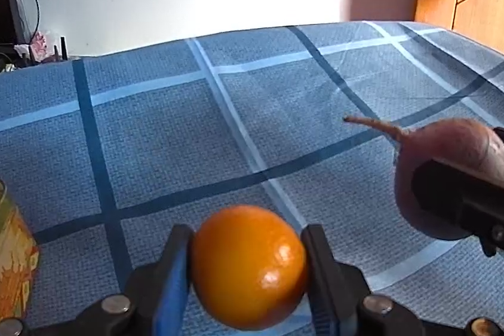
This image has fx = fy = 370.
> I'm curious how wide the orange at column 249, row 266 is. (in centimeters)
3.4 cm.
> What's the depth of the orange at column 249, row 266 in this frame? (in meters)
0.093 m.
